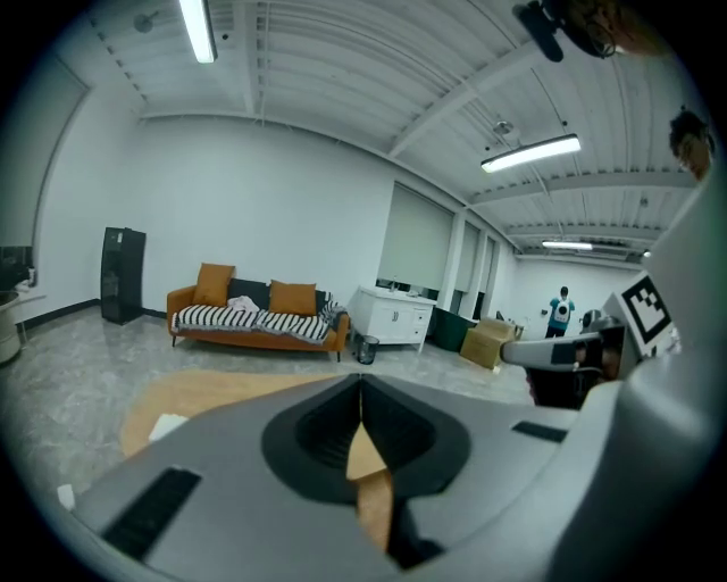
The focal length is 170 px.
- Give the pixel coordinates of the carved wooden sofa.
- I can't tell, because I don't see any carved wooden sofa.
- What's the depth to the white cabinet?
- It's 6.8ft away.
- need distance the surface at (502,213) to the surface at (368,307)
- Just about 12.1ft.
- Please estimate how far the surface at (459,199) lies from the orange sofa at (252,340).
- About 12.3ft, straight-line.
